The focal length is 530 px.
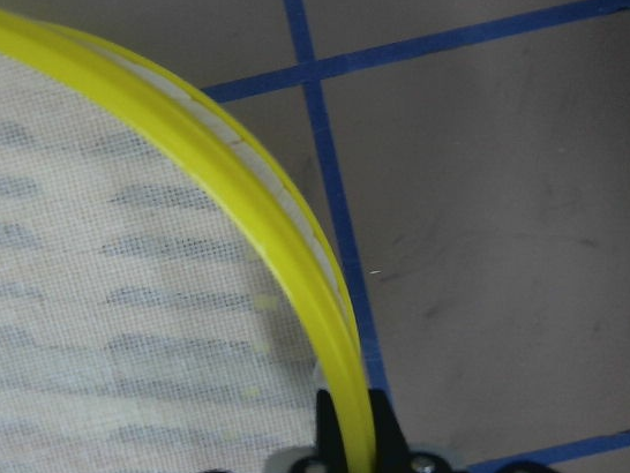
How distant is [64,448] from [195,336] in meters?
0.058

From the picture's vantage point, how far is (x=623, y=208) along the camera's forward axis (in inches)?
11.48

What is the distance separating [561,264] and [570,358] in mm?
53

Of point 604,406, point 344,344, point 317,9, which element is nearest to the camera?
point 344,344

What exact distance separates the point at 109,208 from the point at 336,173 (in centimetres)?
15.6

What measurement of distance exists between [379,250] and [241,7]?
5.91 inches

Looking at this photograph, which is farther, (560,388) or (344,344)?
(560,388)

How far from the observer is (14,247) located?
0.513ft

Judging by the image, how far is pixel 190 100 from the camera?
0.396 feet

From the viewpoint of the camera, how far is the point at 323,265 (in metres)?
0.123

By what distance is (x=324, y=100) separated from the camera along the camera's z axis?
286mm

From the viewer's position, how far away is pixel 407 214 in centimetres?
29.2

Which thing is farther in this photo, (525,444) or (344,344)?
(525,444)

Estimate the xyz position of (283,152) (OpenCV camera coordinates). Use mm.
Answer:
(-17, -45, 289)

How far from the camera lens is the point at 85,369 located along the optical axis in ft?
0.538

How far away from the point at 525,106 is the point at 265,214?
22.4 centimetres

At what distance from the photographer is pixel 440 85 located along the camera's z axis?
28.5cm

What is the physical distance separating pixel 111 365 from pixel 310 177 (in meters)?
0.157

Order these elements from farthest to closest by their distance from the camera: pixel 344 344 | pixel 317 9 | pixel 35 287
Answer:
pixel 317 9
pixel 35 287
pixel 344 344

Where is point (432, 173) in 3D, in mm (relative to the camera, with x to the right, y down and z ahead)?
(64, -34, 290)

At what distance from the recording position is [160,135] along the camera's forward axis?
0.106 metres

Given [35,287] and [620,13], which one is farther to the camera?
[620,13]

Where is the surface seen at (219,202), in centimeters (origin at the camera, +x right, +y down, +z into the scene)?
(-2.0, -0.7, 10.9)
